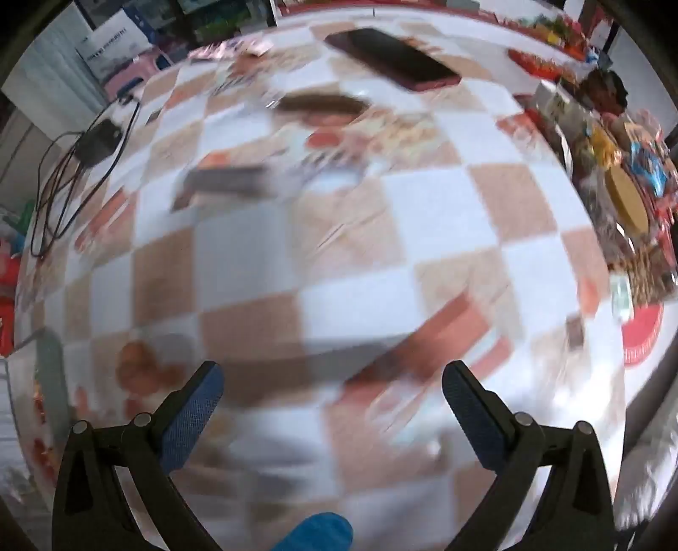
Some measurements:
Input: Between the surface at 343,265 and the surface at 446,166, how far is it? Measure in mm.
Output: 108 millimetres
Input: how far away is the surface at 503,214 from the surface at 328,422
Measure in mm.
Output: 175 millimetres
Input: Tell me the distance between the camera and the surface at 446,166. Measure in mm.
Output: 162 millimetres
